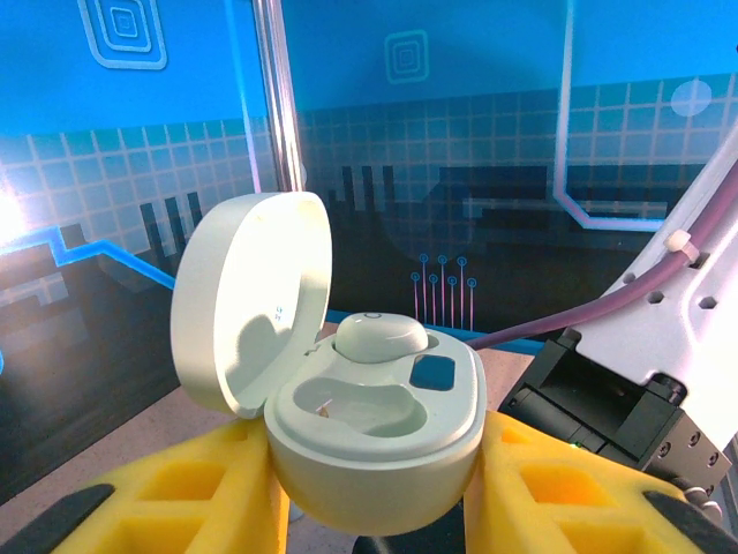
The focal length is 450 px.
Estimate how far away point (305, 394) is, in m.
0.08
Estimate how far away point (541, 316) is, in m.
0.77
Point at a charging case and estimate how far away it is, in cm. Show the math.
Pixel: (375, 441)
Endpoints: (192, 236), (458, 499)
Apparent size = sqrt((458 - 192)**2 + (499 - 236)**2) = 374 px
Physical size ~ 6.0 cm
Distance from the camera = focal length * physical size / apparent size = 450 * 6.0 / 374 = 7.2 cm
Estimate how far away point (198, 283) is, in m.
0.06
